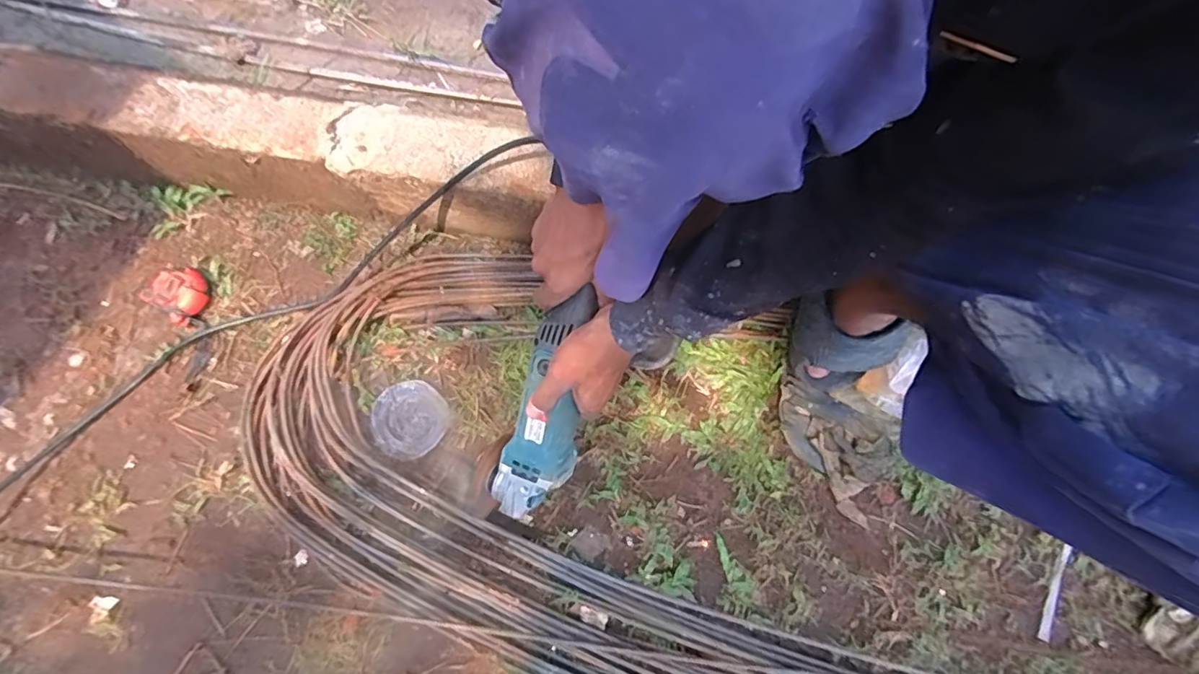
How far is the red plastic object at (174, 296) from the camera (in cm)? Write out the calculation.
Opposite edges: (158, 272), (205, 308)
Physical size ≈ 7.1 cm
Apparent size = sqrt((205 - 158)^2 + (308 - 272)^2) = 59 px
Focal length ≈ 560 px
Depth = focal length * physical size / apparent size = 560 * 7.1 / 59 = 67.4 cm
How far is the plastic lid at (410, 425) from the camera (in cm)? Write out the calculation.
Opposite edges: (370, 420), (451, 420)
Physical size ≈ 9.7 cm
Apparent size = 451 - 370 = 81 px
Depth = focal length * physical size / apparent size = 560 * 9.7 / 81 = 67.1 cm
